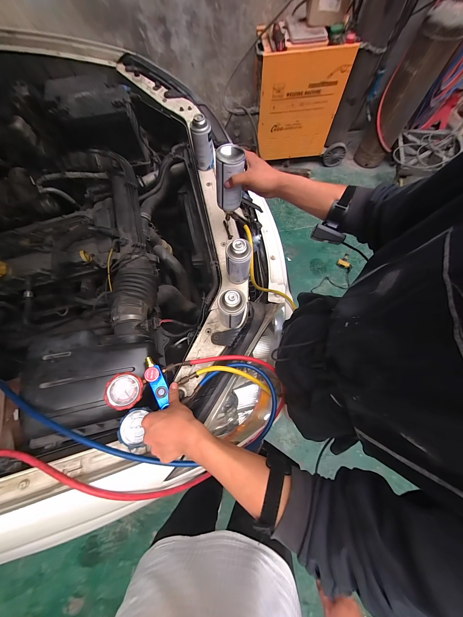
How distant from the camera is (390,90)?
1.675 m

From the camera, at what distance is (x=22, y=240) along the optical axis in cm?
69.4

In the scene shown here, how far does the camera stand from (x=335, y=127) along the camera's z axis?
6.460 ft

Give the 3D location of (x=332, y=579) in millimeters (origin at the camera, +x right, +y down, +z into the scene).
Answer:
(104, 281, 218)

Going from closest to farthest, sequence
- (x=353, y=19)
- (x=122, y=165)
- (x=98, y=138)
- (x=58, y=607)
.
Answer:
(x=122, y=165) < (x=98, y=138) < (x=58, y=607) < (x=353, y=19)

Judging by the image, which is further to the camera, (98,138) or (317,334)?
(98,138)

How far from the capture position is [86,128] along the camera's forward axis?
0.848 meters

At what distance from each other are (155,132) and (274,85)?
1154 mm

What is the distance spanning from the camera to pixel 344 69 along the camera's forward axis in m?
1.580

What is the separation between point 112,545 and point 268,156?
3110mm

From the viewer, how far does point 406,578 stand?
0.178m

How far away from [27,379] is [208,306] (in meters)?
0.429

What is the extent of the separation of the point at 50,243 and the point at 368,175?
2799 mm

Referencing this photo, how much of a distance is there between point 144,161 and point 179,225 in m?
0.402

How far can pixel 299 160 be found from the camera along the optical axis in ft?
7.290

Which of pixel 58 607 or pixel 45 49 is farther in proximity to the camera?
pixel 58 607

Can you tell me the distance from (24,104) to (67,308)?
0.946 m

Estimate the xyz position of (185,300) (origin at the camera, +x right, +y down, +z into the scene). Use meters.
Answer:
(-0.195, -0.033, 0.891)

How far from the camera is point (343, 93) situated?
1724mm

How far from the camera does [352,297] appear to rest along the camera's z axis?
36.5 cm

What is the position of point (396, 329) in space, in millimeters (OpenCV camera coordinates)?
(198, 25, 251)

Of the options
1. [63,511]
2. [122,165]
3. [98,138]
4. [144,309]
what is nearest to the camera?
[63,511]
